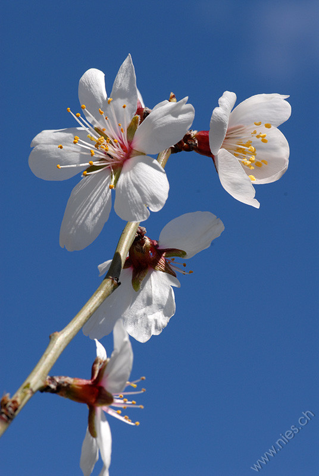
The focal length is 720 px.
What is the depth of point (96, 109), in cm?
16.3
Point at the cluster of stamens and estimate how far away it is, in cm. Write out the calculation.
Location: (102, 141)
Endpoints: (110, 97), (110, 188)
Span in pixels = 188 − 97 = 91 px
Physical span ≈ 2.0 cm
Depth = focal length × physical span / span in pixels = 720 × 2.0 / 91 = 15.8 cm
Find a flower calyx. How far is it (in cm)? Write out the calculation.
Location: (79, 390)
Endpoints: (45, 382), (113, 398)
Span in pixels = √((113 − 45)² + (398 − 382)²) = 70 px
Physical span ≈ 1.3 cm
Depth = focal length × physical span / span in pixels = 720 × 1.3 / 70 = 13.4 cm
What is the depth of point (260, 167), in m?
0.176
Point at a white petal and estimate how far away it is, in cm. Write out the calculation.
Location: (86, 211)
Endpoints: (69, 250), (103, 170)
Span in pixels = √((103 − 69)² + (250 − 170)²) = 87 px
Physical span ≈ 1.9 cm
Depth = focal length × physical span / span in pixels = 720 × 1.9 / 87 = 15.7 cm
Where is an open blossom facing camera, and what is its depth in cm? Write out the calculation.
Location: (109, 154)
Endpoints: (65, 246), (129, 55)
Span in pixels = √((129 − 65)² + (246 − 55)²) = 201 px
Physical span ≈ 4.4 cm
Depth = focal length × physical span / span in pixels = 720 × 4.4 / 201 = 15.8 cm
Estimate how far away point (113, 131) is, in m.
0.160
